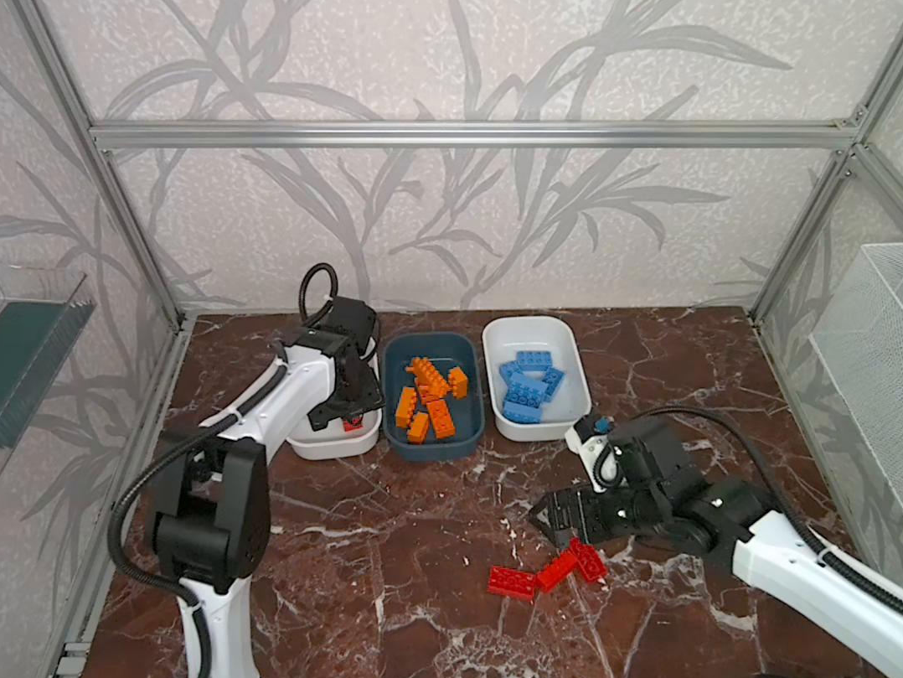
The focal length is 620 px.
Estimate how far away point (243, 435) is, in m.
0.550
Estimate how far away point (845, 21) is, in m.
0.858
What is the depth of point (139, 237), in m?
1.092
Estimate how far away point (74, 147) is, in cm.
94.8
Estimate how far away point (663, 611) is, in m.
0.869
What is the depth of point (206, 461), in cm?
56.4
